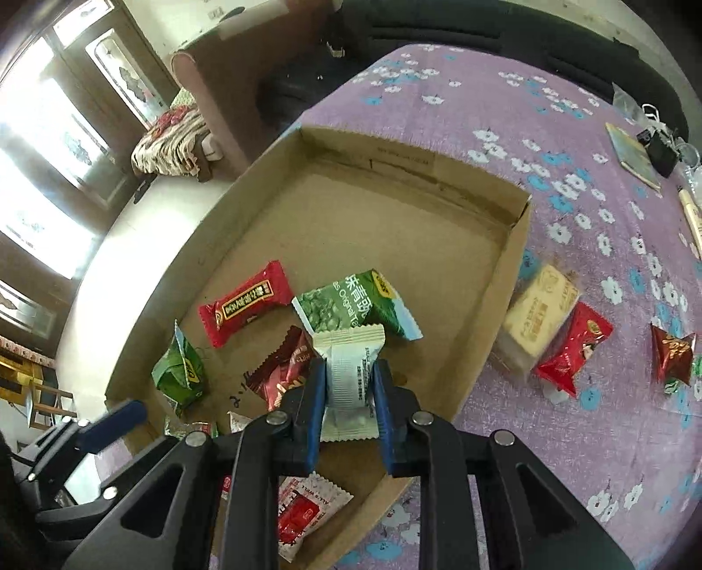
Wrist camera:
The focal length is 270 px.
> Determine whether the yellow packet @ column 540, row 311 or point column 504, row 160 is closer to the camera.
The yellow packet @ column 540, row 311.
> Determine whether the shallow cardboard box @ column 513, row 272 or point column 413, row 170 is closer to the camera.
The shallow cardboard box @ column 513, row 272.
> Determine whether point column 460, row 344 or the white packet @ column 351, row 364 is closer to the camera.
The white packet @ column 351, row 364.
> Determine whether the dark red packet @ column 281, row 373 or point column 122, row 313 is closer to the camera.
The dark red packet @ column 281, row 373.
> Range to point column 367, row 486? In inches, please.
5.0 in.
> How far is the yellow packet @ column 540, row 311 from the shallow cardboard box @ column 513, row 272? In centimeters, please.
3.9 cm.
